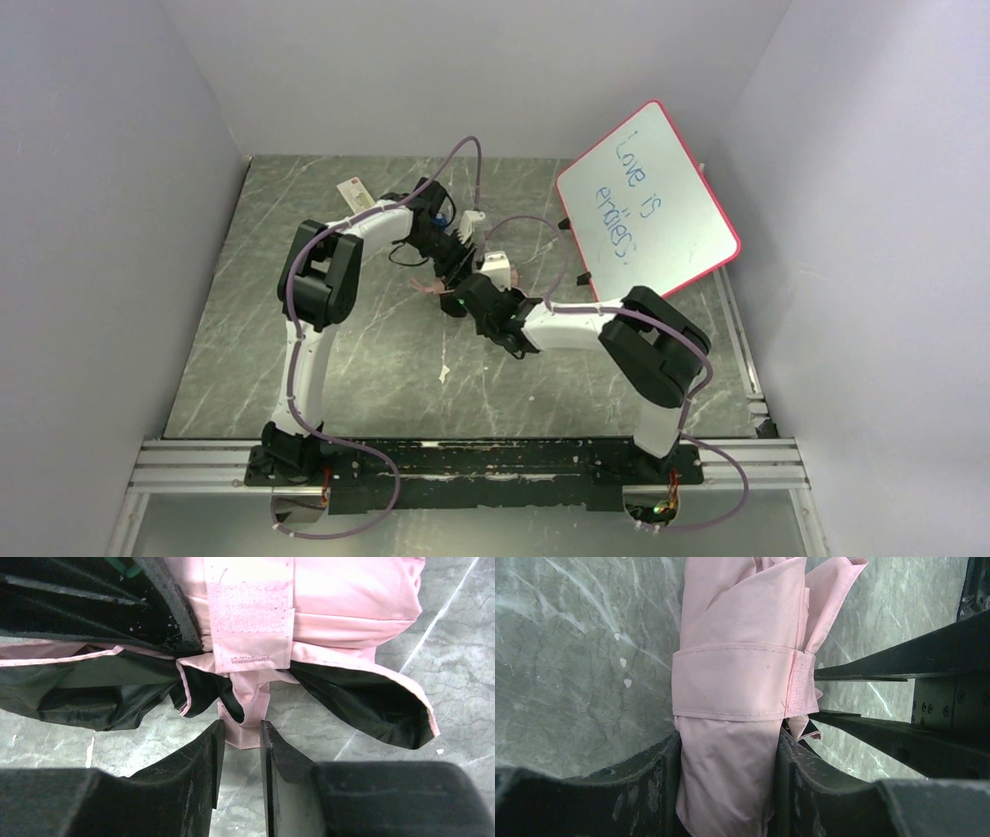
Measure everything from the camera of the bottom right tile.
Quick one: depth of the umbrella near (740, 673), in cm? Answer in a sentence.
The estimated depth of the umbrella near (740, 673) from the camera is 9.6 centimetres.
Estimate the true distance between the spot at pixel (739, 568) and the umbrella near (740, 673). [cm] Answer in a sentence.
The estimated distance from the umbrella near (740, 673) to the spot at pixel (739, 568) is 4.1 centimetres.
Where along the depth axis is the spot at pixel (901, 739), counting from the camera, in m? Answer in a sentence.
The depth of the spot at pixel (901, 739) is 0.128 metres.
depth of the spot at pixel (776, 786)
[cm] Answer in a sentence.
In this image, the depth of the spot at pixel (776, 786) is roughly 11.1 centimetres.
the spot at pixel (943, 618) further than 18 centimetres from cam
yes
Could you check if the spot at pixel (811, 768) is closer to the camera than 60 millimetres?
no
